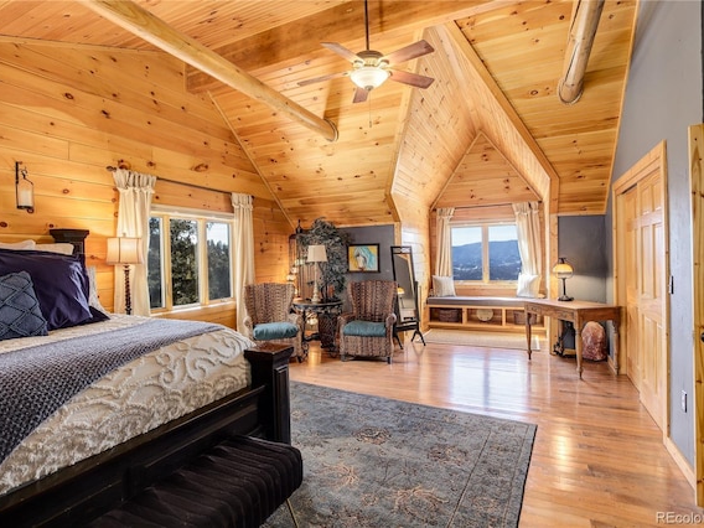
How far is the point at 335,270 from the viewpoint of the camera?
5.89 metres

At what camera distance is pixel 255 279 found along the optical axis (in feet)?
18.9

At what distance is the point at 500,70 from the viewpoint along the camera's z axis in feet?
12.3

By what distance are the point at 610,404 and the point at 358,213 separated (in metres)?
3.94

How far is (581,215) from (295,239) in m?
4.11

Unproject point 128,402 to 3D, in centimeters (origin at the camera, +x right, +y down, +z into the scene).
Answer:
(-89, 55, 151)

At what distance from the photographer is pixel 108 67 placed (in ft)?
12.3

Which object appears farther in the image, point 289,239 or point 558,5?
point 289,239

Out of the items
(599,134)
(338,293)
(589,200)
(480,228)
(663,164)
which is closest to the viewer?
(663,164)

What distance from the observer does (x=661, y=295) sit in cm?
297

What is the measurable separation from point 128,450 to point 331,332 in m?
4.15

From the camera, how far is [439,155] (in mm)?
6103

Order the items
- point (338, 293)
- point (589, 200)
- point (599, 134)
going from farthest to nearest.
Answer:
point (338, 293)
point (589, 200)
point (599, 134)

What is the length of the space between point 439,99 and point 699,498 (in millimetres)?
4357

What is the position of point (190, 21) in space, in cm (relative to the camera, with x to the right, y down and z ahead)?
(-141, -211, 334)

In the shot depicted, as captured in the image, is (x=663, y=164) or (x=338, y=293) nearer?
(x=663, y=164)

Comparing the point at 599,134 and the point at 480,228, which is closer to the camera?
the point at 599,134

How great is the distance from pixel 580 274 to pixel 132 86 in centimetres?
565

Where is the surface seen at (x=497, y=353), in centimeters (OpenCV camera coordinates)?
(190, 118, 516)

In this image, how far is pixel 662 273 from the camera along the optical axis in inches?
115

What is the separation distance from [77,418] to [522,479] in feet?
7.64

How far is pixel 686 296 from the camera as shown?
92.9 inches

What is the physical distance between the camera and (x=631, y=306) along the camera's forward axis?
3967 mm
